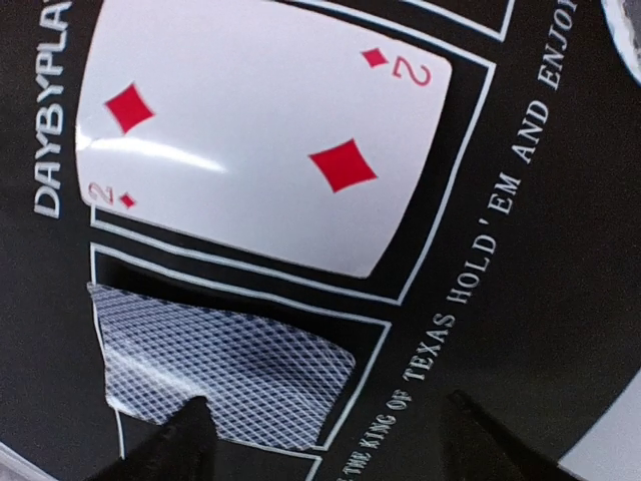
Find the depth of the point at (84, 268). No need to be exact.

approximately 9 centimetres

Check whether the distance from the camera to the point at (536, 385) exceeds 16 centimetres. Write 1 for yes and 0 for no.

0

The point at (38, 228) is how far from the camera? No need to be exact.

approximately 8 centimetres

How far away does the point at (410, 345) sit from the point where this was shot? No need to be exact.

approximately 10 centimetres

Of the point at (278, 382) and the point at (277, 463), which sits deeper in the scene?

the point at (277, 463)

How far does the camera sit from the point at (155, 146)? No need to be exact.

approximately 7 centimetres

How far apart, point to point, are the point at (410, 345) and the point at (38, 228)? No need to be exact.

approximately 13 centimetres

